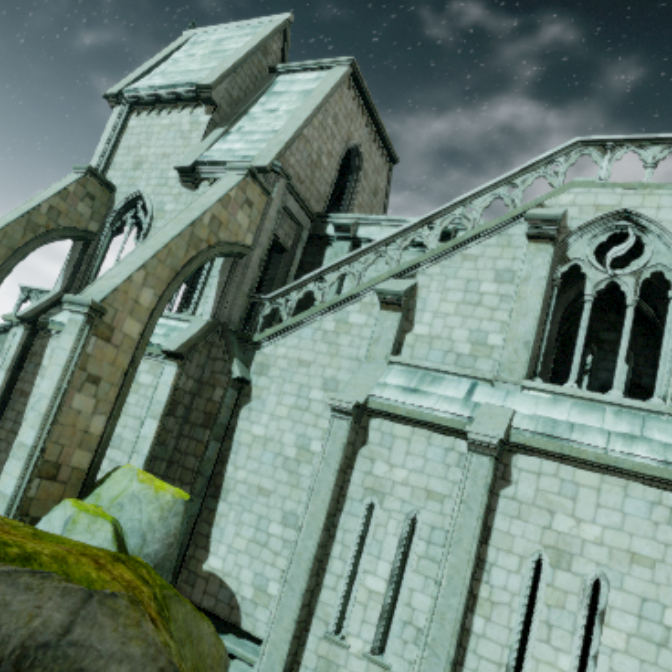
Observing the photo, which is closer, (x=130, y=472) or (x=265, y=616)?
(x=130, y=472)

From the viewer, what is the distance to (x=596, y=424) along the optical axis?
12835 millimetres

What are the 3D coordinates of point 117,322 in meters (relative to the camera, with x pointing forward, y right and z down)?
(13.09, -5.17, -0.33)

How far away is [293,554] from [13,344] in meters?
12.3

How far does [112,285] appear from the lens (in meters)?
12.9

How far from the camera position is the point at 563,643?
11571mm

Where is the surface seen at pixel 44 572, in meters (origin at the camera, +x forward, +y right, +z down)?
(5.55, -2.96, 2.39)

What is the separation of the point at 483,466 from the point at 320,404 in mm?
4809

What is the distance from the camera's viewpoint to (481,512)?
480 inches

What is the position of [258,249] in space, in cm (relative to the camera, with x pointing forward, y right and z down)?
(1779, -248, -269)

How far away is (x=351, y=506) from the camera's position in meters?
13.6

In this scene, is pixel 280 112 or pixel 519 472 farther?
pixel 280 112

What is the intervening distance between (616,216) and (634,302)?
7.14ft

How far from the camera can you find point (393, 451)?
13.8 meters

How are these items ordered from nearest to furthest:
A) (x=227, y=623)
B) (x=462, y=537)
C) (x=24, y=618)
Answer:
(x=24, y=618)
(x=462, y=537)
(x=227, y=623)

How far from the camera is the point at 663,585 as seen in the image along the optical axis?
1145 cm

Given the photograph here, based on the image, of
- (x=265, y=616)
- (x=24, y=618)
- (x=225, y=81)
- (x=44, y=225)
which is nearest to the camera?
(x=24, y=618)

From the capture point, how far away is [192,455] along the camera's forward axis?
1581 centimetres

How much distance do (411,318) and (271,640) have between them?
8.40 meters

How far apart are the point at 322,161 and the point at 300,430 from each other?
10.5m

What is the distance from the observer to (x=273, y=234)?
61.4 ft

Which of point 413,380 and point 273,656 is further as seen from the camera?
point 413,380

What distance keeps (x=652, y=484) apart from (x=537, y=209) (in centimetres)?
679
